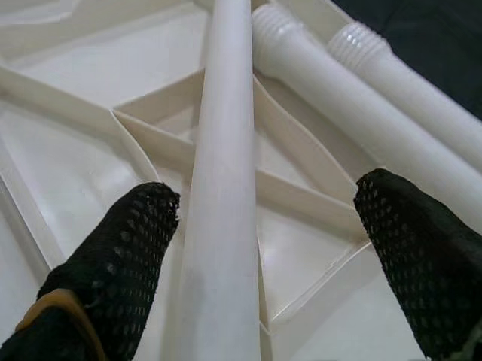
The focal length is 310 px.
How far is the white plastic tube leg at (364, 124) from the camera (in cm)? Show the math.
Real size ~ 3.0 cm
Endpoints: (352, 139), (386, 100)
Apparent size = sqrt((386 - 352)**2 + (139 - 100)**2) = 52 px
Distance from the camera = focal length * real size / apparent size = 310 * 3.0 / 52 = 17.9 cm
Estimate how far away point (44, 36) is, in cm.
19.7
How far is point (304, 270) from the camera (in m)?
0.164
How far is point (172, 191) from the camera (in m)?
0.103
